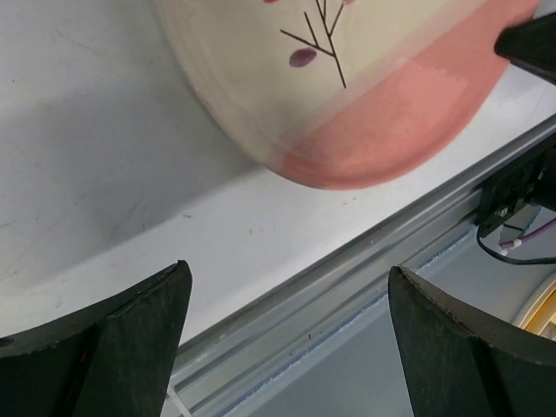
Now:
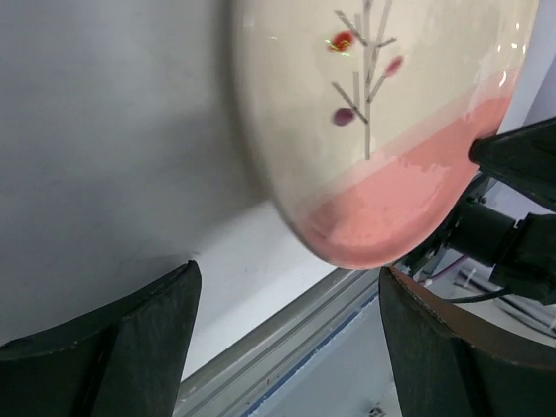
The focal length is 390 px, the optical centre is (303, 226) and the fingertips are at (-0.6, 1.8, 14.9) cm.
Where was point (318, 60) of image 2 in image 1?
[256, 13]
